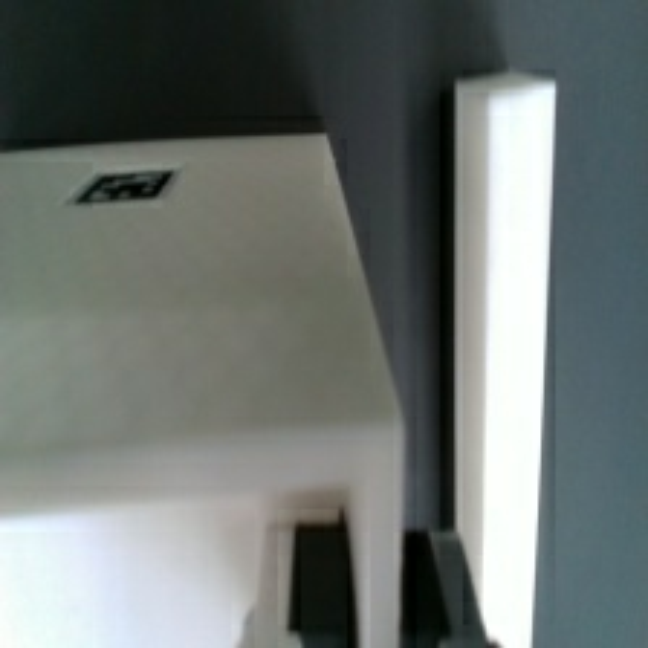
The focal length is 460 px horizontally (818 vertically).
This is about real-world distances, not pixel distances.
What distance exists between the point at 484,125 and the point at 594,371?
0.092 meters

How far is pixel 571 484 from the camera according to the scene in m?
0.201

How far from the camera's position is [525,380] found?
15.4 cm

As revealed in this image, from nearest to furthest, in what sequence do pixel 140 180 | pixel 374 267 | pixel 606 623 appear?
pixel 140 180
pixel 374 267
pixel 606 623

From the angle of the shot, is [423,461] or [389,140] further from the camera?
[423,461]

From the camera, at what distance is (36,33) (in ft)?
0.493

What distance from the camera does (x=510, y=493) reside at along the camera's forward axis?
16.2 cm

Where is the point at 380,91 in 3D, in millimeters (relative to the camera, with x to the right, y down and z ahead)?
(18, -45, 162)

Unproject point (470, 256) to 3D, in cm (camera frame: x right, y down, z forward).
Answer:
(4.9, -1.2, 15.9)

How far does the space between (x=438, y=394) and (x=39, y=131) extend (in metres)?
0.156

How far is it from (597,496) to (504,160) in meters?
0.116

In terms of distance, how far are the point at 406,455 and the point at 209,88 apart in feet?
0.367

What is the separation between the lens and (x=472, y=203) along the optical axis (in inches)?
6.06

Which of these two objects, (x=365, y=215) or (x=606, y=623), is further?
(x=606, y=623)

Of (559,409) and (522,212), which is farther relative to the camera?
(559,409)

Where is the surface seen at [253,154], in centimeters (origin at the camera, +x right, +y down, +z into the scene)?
(-2.4, -2.9, 14.4)

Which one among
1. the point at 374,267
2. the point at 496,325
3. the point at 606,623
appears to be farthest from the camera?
the point at 606,623

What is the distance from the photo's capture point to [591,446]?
0.198 m

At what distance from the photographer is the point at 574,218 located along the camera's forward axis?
0.580 ft

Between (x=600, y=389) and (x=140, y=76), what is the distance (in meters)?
0.192

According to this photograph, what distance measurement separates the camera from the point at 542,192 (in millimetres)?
142

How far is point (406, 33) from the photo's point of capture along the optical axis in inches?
6.25

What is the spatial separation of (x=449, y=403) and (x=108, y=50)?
0.480ft
